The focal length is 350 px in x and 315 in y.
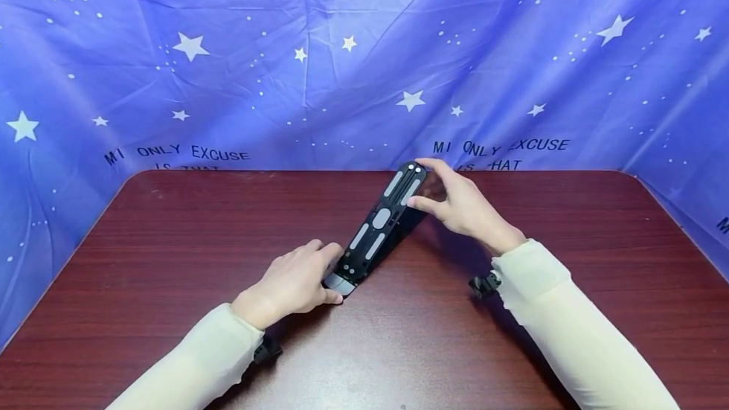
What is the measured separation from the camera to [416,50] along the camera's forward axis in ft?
1.543

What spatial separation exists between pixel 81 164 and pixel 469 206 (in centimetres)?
61.6

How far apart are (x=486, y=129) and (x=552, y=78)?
0.449ft

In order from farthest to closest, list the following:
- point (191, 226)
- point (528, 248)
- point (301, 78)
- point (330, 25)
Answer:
point (191, 226) → point (301, 78) → point (330, 25) → point (528, 248)

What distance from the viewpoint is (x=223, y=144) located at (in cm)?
62.8

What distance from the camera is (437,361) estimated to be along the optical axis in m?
0.453

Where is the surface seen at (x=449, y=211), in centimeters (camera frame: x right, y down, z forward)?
(11.1, 0.9, 45.5)

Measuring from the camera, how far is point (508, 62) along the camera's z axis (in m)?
0.528

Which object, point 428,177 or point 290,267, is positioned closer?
point 290,267

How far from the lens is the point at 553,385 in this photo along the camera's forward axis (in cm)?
43.4

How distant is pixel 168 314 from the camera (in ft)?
1.598

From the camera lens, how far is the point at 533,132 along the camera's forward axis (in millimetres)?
623

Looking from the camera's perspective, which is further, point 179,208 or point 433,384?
point 179,208

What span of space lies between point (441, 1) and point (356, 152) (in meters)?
0.318

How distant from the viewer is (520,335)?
472mm

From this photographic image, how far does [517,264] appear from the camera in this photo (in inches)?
15.77

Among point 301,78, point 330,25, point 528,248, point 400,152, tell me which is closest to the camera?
point 528,248

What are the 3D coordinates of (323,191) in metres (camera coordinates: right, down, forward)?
(-0.078, -0.028, 0.658)

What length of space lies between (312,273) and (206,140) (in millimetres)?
374

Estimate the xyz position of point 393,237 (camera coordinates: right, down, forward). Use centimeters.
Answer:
(4.6, 5.8, 56.6)

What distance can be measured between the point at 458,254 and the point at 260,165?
1.352 ft

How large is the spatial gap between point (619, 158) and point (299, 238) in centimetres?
63.5

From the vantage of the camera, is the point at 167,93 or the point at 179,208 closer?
the point at 167,93
